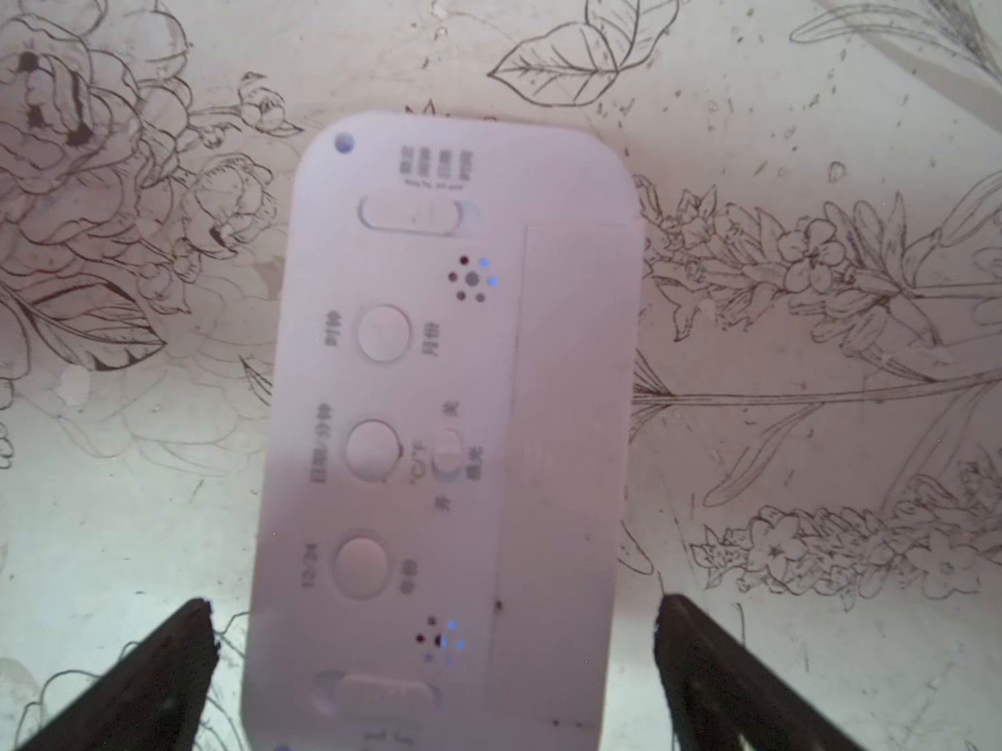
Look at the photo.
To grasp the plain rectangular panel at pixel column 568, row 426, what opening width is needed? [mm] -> Close to 24 millimetres.
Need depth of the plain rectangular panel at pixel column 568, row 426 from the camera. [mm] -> About 96 millimetres.
